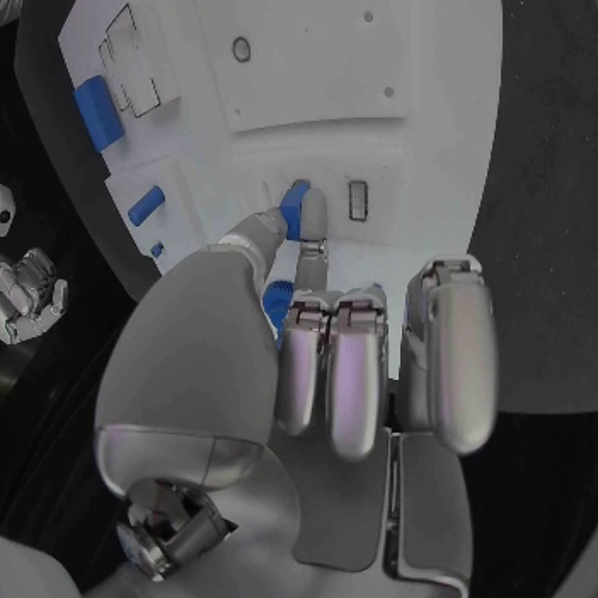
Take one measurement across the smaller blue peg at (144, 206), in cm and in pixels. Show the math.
Physical span: about 3.8 cm
Endpoints: (130, 220), (163, 190)
Span in pixels = sqrt((163 - 130)^2 + (220 - 190)^2) = 45 px
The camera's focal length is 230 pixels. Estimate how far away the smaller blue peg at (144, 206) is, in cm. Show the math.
Distance = focal length * physical span / span in pixels = 230 * 3.8 / 45 = 19.4 cm
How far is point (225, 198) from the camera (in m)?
0.19
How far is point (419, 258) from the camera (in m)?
0.14
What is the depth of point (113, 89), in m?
0.17
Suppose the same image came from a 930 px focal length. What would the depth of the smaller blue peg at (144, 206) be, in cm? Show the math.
Distance = focal length * physical span / span in pixels = 930 * 3.8 / 45 = 78.5 cm
